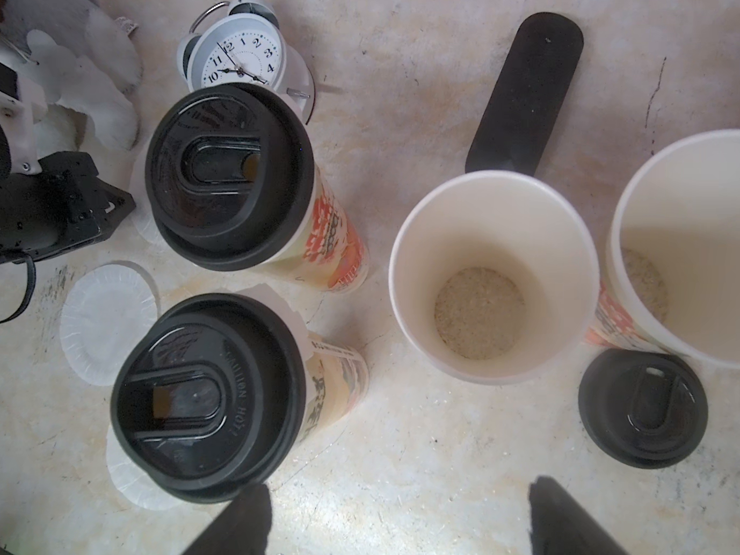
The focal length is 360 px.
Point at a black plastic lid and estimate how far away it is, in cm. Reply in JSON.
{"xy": [207, 410], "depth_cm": 16.0}
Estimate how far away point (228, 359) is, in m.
0.157
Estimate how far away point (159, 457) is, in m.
0.157
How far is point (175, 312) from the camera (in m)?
0.175
